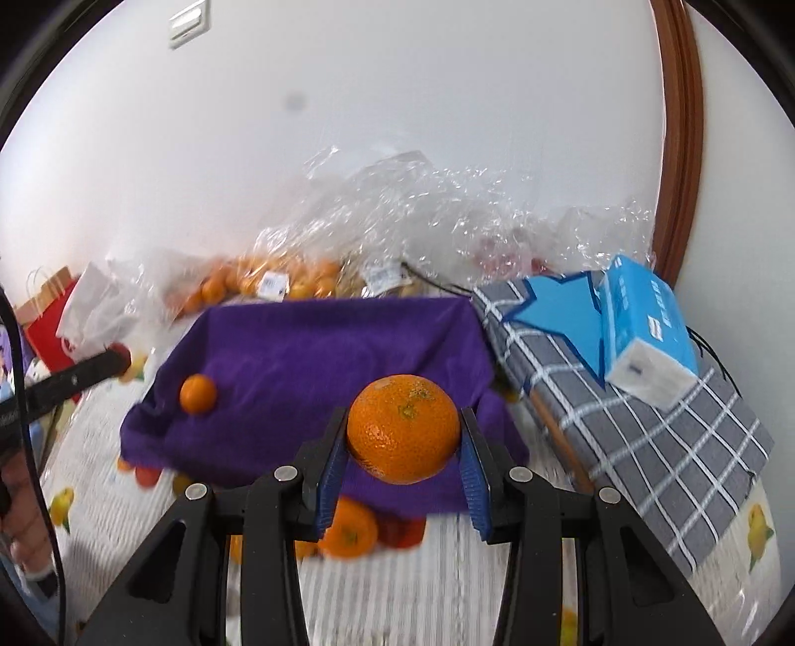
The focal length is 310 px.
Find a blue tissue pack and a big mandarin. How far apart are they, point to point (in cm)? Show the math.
Blue tissue pack: at (650, 357), depth ≈ 18.5 cm
Big mandarin: at (404, 427), depth ≈ 9.7 cm
Offset across the image ≈ 19.7 cm
Depth offset = 18.5 - 9.7 = 8.8 cm
Straight-line distance = √(offset across the image² + depth offset²) = √(19.7² + 8.8²) = 21.6 cm
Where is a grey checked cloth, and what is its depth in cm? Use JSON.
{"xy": [636, 454], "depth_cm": 16.4}
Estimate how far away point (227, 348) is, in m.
0.323
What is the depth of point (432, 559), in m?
0.159
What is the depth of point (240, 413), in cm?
25.1
